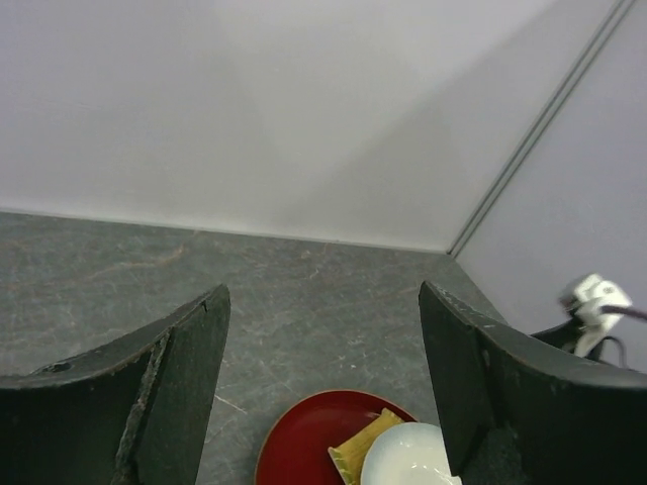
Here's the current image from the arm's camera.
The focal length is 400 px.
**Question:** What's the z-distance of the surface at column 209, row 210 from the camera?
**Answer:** approximately 83.6 centimetres

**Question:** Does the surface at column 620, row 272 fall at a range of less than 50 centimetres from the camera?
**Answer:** no

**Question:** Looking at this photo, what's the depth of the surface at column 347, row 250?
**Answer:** approximately 97.5 centimetres

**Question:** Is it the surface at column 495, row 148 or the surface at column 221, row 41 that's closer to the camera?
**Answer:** the surface at column 221, row 41

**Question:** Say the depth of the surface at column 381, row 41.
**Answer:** approximately 73.5 centimetres

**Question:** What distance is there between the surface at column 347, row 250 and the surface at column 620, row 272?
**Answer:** approximately 58.5 centimetres

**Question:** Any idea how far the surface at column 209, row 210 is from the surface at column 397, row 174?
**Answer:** approximately 44.4 centimetres

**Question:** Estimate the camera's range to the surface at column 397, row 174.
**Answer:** approximately 95.2 centimetres

